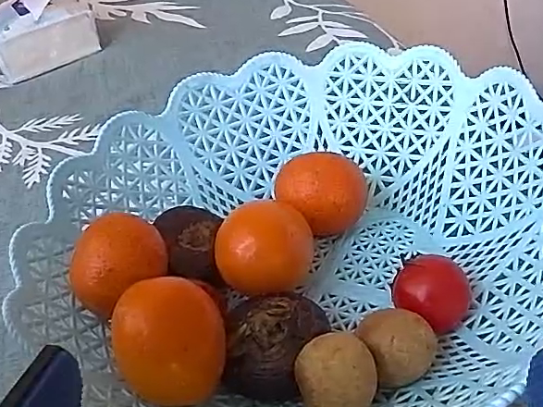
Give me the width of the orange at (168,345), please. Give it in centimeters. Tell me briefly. For the orange at (168,345), the width is 3cm.
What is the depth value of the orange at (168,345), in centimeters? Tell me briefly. The orange at (168,345) appears at a camera distance of 16cm.
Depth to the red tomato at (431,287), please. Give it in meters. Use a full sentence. In camera coordinates, the red tomato at (431,287) has a depth of 0.19m.
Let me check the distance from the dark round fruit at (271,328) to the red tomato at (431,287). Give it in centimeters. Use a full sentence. The distance separating the dark round fruit at (271,328) and the red tomato at (431,287) is roughly 5cm.
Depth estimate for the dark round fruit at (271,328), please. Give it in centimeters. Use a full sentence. Along the camera's viewing axis, the dark round fruit at (271,328) is 18cm out.
